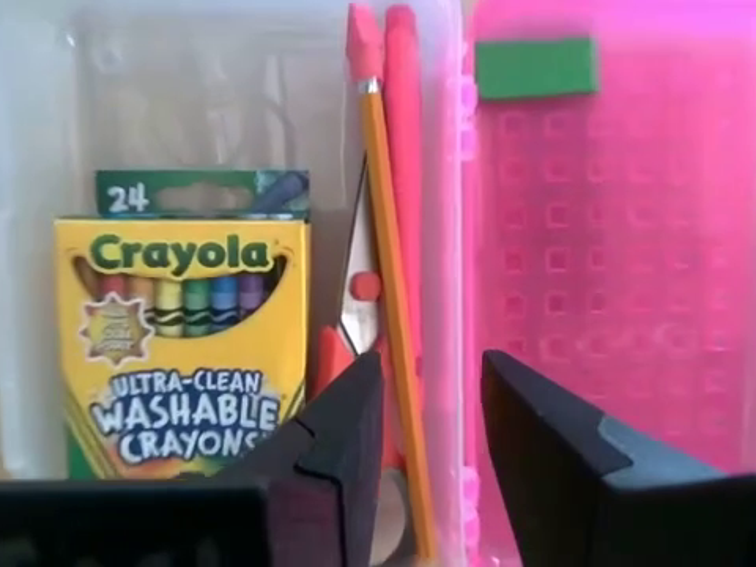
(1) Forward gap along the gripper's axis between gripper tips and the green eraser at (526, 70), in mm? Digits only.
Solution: 103
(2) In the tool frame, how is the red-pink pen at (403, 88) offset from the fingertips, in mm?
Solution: left 7 / up 57 / forward 80
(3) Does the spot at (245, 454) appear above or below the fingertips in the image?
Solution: below
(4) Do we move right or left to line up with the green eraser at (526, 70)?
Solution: right
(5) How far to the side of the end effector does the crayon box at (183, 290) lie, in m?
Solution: left 0.072
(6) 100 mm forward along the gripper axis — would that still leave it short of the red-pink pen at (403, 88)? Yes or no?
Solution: no
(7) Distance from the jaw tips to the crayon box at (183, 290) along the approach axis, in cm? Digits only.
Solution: 4.4
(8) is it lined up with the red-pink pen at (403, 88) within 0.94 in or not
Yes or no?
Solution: no
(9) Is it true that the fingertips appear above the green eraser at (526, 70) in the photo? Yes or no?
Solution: no
